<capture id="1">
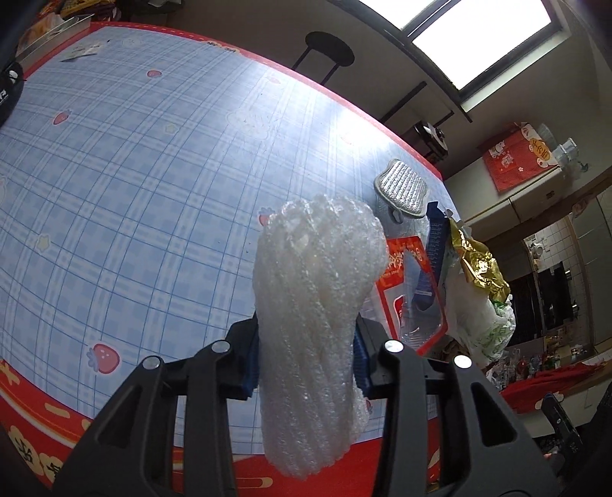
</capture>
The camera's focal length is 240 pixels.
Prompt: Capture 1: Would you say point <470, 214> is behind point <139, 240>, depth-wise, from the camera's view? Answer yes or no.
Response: Yes

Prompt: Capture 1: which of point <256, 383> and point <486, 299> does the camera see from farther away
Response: point <486, 299>

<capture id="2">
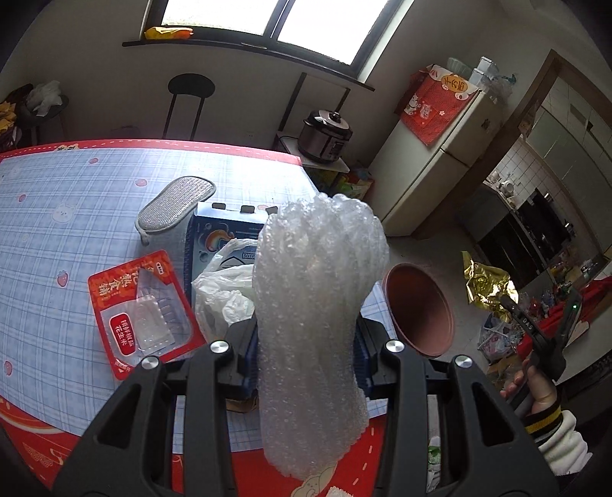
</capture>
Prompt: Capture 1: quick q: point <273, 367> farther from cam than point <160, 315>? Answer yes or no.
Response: No

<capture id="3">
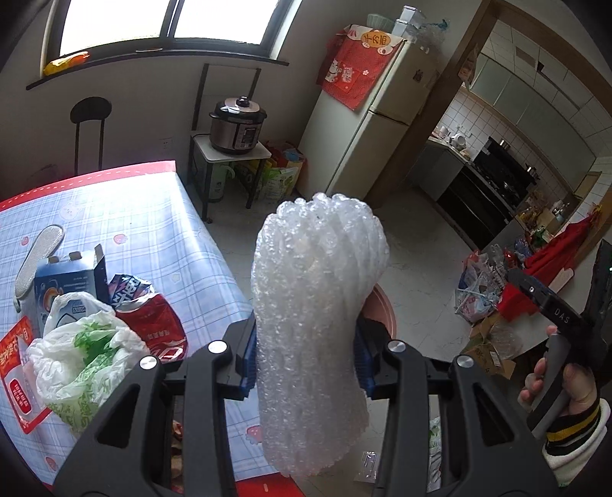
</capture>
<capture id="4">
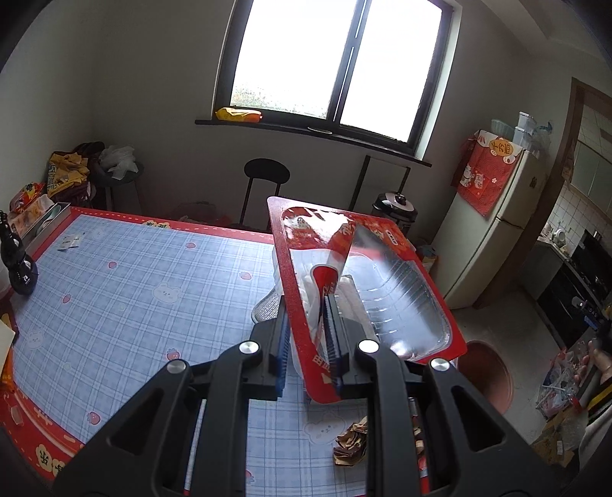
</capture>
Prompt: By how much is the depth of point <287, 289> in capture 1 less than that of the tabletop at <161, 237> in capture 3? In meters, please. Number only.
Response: 0.275

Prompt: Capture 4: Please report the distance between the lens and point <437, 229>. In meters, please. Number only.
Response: 1.872

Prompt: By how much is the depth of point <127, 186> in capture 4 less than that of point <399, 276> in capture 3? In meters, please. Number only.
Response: 0.607

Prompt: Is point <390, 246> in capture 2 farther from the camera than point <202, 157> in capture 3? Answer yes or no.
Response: Yes

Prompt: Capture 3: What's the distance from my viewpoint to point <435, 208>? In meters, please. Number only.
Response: 2.817

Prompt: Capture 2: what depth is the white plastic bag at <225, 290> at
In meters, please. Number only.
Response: 0.232

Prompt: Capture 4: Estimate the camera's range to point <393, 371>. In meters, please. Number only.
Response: 0.062

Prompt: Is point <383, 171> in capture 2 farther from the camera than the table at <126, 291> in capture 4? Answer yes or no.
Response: Yes

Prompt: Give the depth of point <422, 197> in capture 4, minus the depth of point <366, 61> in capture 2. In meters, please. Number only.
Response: 0.414

